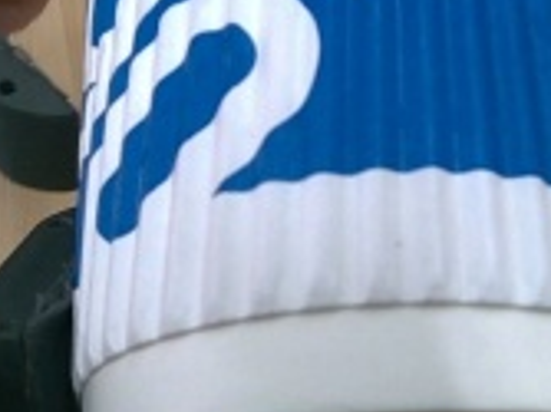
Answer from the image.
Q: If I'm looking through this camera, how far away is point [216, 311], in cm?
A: Around 5.4 cm.
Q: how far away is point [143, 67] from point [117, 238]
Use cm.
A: approx 1.6 cm
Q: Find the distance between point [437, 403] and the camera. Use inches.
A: Close to 1.9 in.
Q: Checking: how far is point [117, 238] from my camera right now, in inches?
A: 2.4 in, roughly.
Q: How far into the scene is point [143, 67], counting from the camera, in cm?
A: Maybe 6.5 cm.
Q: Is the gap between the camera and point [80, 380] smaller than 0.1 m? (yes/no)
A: Yes
